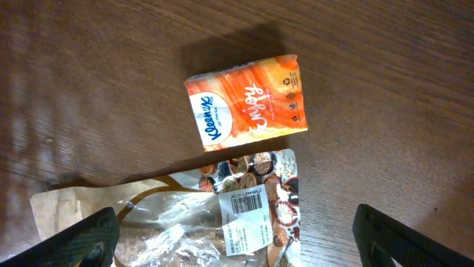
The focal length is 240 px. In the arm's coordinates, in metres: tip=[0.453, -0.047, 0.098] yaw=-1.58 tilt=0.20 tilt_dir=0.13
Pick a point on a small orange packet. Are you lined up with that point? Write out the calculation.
Small orange packet: at (246, 96)
Spot straight below the gripper: (240, 143)
Offset right in the picture ≈ 0.004 m
Offset up in the picture ≈ 0.040 m
Picture right, in the arm's axes = (cos(yaw), sin(yaw)) = (cos(-1.58), sin(-1.58)) = (-0.009, -1.000)
Picture up, in the arm's axes = (-sin(yaw), cos(yaw)) = (1.000, -0.009)
Move = offset right × picture right + offset up × picture up = 0.004 × (-0.009, -1.000) + 0.040 × (1.000, -0.009) = (0.040, -0.004) m
Goal = tip + move = (0.453, -0.047) + (0.040, -0.004) = (0.493, -0.051) m
Length of the move = √(0.040² + (-0.004)²) = 0.040 m
Lined up (within 0.02 m)? 0.040 ≥ 0.02, so no
